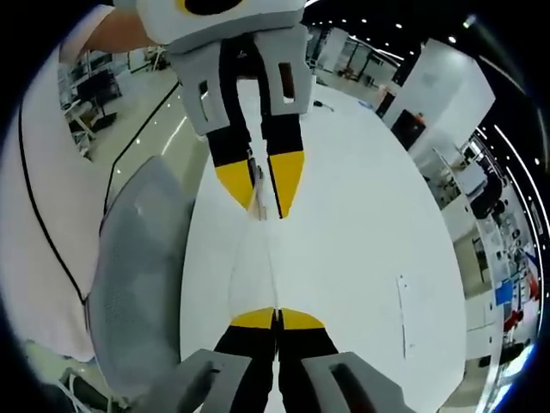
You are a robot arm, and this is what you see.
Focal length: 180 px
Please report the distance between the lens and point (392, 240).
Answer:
0.514m.
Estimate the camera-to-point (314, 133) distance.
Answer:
0.711m.
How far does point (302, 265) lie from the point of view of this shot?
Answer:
0.404m.
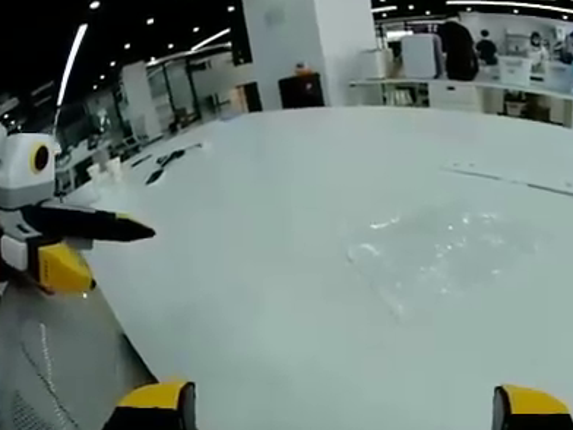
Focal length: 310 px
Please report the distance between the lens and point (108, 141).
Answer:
4.954m.
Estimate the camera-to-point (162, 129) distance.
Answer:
5.743m.
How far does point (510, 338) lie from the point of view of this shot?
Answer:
0.201m.
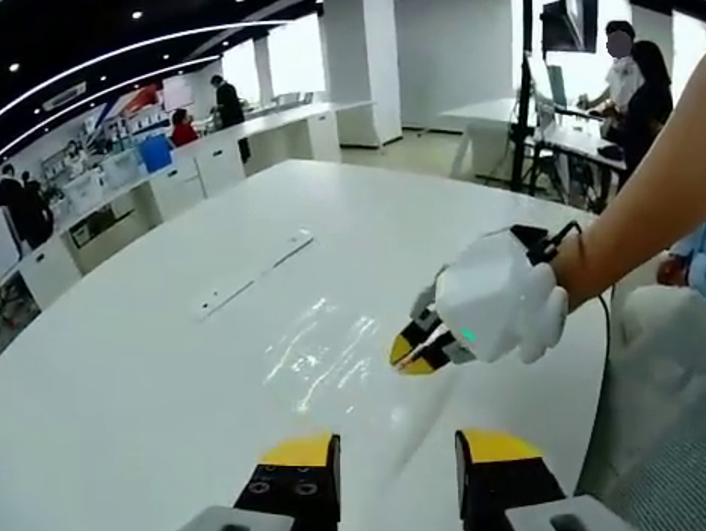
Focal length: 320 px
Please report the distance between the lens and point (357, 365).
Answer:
0.386m.
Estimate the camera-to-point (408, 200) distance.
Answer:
0.783m.
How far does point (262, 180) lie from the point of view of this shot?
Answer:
1.110m.
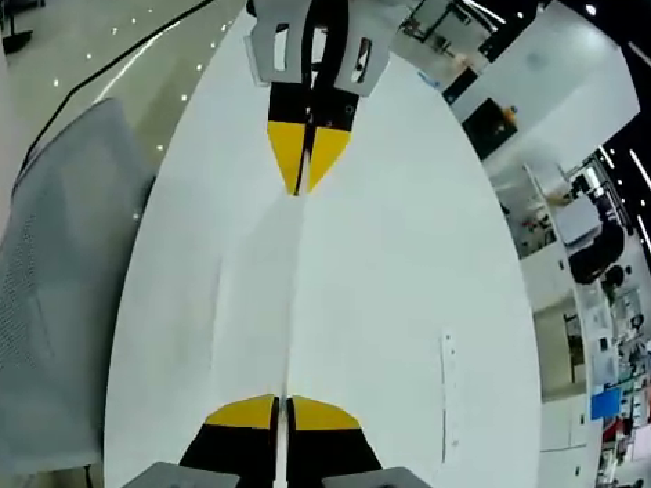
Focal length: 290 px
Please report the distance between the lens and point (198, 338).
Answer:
0.331m.
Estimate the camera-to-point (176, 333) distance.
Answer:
0.318m.
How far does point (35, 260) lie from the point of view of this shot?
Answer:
0.181m.
